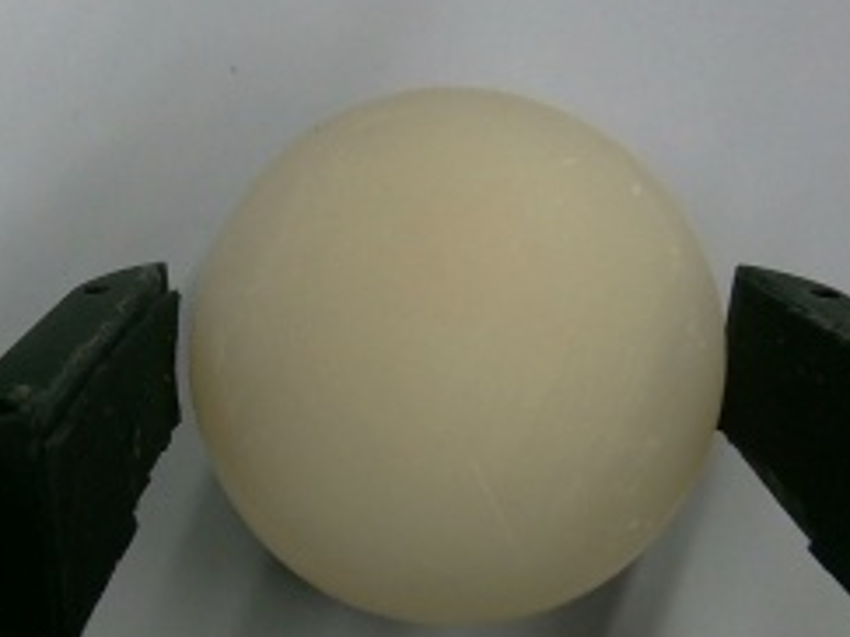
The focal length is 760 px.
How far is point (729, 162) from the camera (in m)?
0.129
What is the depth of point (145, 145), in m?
0.133
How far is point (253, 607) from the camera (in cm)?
11.5
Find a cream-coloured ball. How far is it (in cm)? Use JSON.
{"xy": [459, 348], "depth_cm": 7.3}
